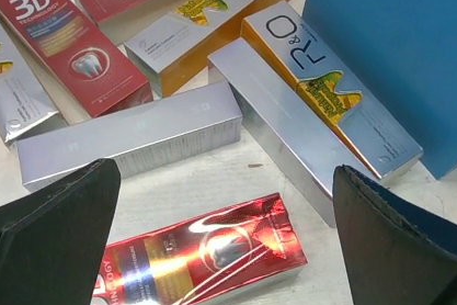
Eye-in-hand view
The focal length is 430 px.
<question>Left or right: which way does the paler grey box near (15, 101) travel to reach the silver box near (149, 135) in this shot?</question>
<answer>right</answer>
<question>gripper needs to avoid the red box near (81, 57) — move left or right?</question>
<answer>right</answer>
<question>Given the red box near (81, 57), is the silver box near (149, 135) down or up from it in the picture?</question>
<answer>down</answer>
